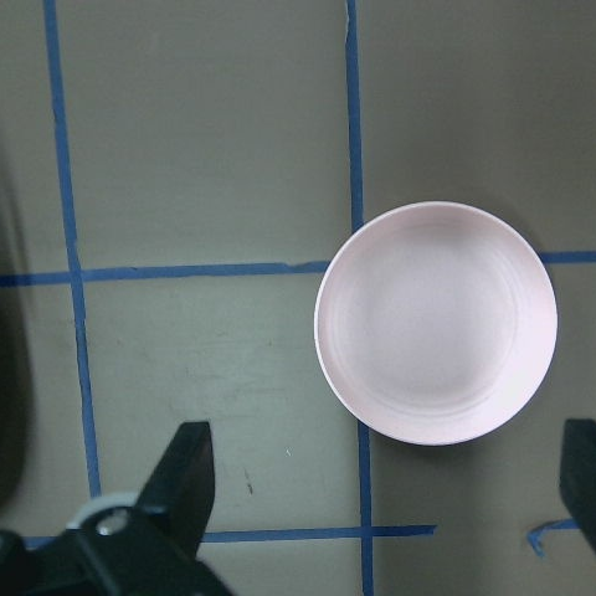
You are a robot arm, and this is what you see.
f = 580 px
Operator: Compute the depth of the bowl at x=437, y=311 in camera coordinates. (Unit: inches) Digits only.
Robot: 19.4
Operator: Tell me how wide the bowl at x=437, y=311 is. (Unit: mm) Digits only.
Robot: 197
